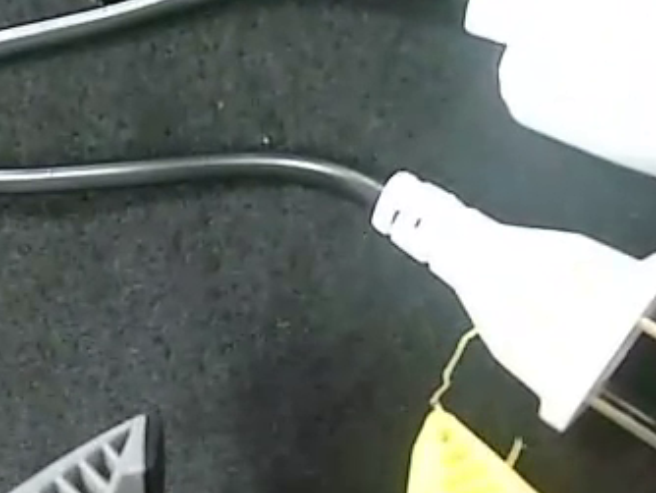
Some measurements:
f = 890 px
Which is nearer in depth, the loose plug at (535, 309) or the point at (344, 48)?
The loose plug at (535, 309) is the nearer one.
Which one is closer to the lens, the point at (615, 264) or the point at (77, 38), in this image?
the point at (615, 264)
Need depth of the point at (260, 427) from the camera.
I'd estimate 136mm.
In this picture, how far from the camera is the point at (138, 54)?
About 147mm.
Does the point at (503, 197) fall at a range of less than 80mm from the camera? Return a boolean.
false
